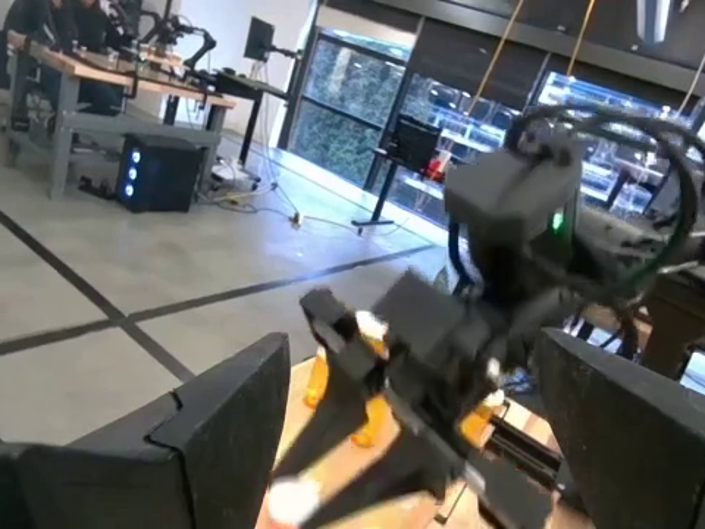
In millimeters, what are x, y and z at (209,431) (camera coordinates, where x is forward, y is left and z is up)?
(66, 20, -23)

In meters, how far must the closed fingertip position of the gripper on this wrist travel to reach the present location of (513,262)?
0.160

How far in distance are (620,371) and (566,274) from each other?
0.206 metres

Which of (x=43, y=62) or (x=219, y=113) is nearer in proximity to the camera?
(x=43, y=62)

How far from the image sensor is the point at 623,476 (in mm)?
73

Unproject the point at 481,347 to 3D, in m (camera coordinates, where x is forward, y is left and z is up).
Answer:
(0.220, -0.060, -0.039)

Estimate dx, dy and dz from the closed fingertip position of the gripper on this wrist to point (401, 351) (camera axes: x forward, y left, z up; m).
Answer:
(0.139, -0.012, -0.026)

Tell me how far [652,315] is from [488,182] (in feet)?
1.268

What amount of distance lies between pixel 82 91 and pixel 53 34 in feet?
1.309

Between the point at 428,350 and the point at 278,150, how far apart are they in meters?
5.483

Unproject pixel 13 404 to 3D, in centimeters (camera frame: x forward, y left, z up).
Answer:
(158.2, 111.5, -46.2)

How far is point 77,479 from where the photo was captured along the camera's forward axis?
1.64 inches

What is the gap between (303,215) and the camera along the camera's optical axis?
4.514 meters

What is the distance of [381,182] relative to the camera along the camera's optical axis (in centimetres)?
508.7

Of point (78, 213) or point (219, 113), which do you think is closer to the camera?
point (78, 213)

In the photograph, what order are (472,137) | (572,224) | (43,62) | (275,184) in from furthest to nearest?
(275,184)
(472,137)
(43,62)
(572,224)

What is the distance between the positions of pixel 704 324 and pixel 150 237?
3.088m

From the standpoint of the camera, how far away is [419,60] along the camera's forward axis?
15.843 ft

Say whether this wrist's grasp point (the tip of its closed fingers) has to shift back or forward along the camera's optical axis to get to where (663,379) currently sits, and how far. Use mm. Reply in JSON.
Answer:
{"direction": "back", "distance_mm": 32}

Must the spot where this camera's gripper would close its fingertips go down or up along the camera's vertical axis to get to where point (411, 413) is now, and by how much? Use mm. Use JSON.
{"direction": "down", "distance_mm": 59}

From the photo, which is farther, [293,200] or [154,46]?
[293,200]

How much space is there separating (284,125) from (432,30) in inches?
73.31

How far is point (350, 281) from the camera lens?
3.471m

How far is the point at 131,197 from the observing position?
10.876ft

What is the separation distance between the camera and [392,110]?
496.6cm

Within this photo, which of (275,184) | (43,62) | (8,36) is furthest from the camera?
(275,184)

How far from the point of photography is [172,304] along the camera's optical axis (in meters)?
2.454
